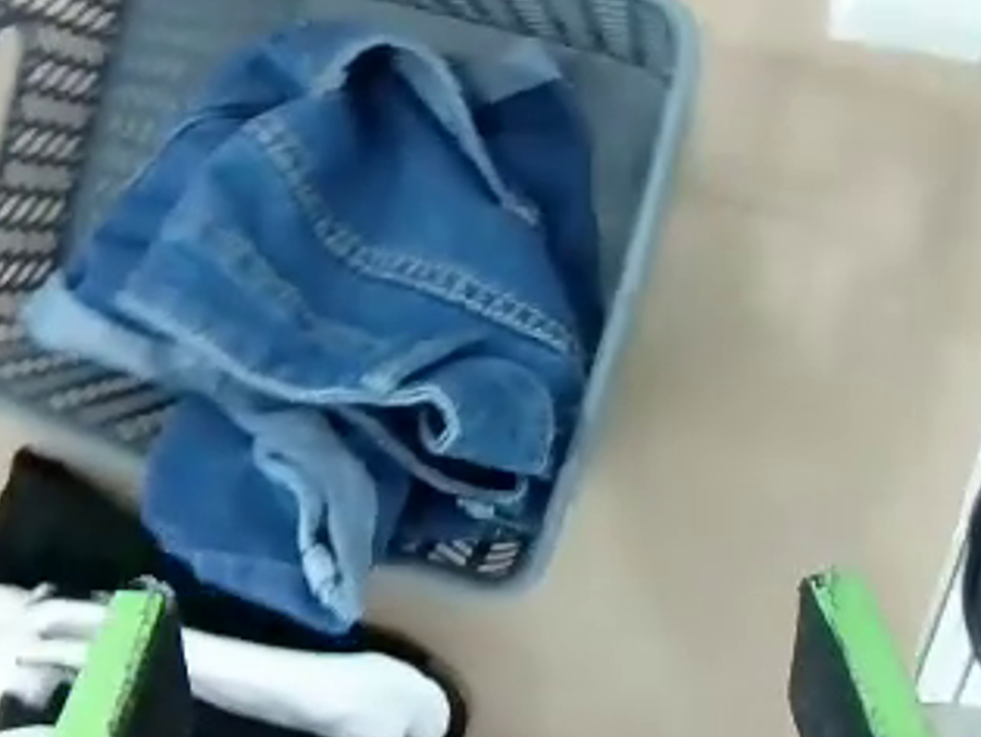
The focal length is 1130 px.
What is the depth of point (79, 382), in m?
0.48
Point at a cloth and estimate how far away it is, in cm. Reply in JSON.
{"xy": [351, 257], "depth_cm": 42.8}
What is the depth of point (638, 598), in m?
0.49
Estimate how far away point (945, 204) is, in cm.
46.4
